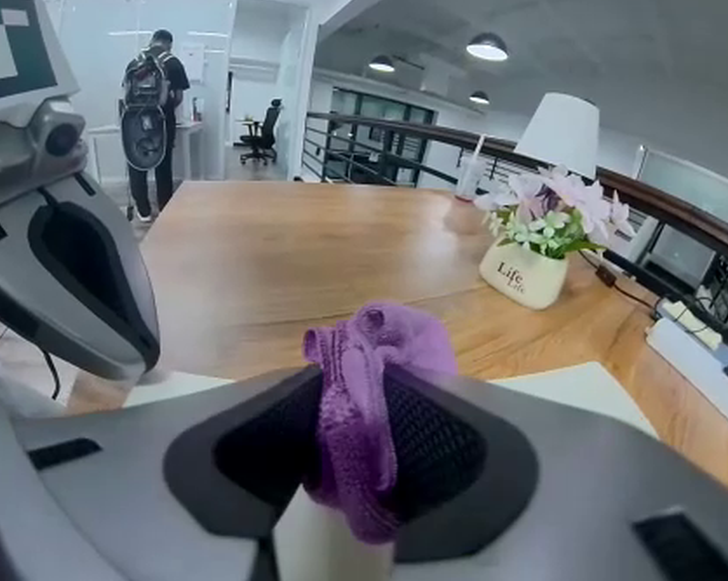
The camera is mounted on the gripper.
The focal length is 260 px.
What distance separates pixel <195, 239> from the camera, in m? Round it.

It's about 0.36 metres away.

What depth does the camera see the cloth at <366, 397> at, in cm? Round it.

That's 11 centimetres.

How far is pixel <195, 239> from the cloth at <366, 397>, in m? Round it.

Straight line: 0.38 metres.

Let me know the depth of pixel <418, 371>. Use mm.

Roughly 108 millimetres from the viewpoint.

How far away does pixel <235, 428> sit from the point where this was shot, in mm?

About 63 millimetres from the camera.

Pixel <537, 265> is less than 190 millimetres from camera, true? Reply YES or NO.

NO

